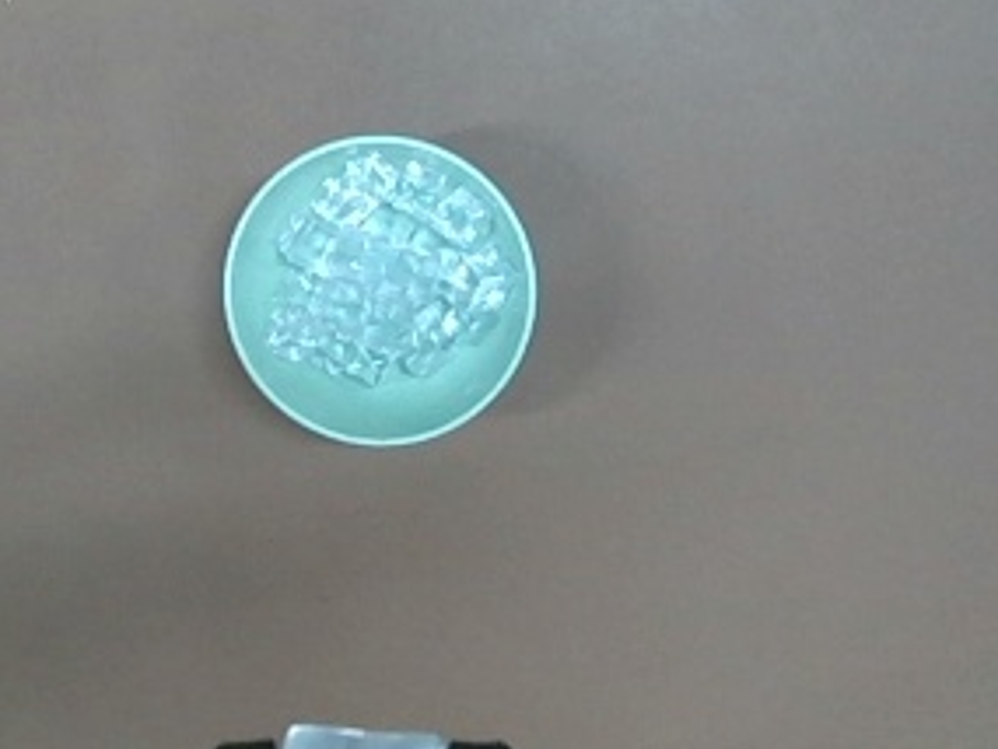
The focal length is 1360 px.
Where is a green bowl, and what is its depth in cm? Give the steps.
Position in the image: (414, 407)
Opposite edges: (225, 292), (534, 292)
Size in pixels = 534 - 225 = 309 px
Actual size ≈ 13.5 cm
Distance from the camera = focal length × actual size / size in pixels = 1360 × 13.5 / 309 = 59.4 cm
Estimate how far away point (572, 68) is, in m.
0.616
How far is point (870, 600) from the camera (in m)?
0.645
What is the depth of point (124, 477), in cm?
65.4
